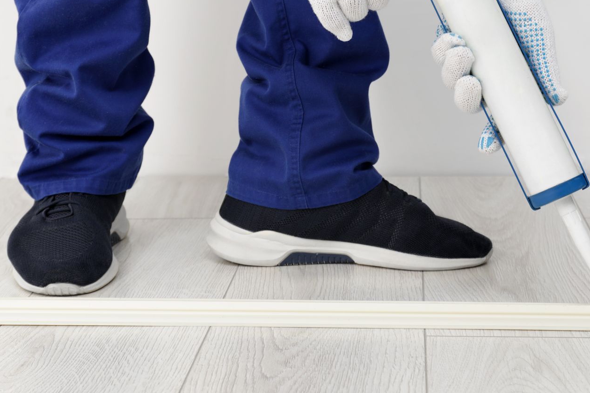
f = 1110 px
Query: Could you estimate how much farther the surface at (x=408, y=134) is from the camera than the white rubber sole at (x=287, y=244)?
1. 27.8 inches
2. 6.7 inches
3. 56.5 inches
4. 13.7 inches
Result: 4
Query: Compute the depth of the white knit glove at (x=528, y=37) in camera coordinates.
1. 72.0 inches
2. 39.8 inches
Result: 2
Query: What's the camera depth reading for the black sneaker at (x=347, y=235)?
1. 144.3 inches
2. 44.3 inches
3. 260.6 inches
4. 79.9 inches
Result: 2
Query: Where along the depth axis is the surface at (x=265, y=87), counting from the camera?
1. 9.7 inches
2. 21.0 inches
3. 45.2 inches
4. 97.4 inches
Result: 3
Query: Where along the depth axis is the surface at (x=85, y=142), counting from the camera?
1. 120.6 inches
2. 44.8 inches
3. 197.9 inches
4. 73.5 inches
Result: 2
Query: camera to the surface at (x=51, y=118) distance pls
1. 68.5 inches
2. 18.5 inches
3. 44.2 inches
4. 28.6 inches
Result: 3
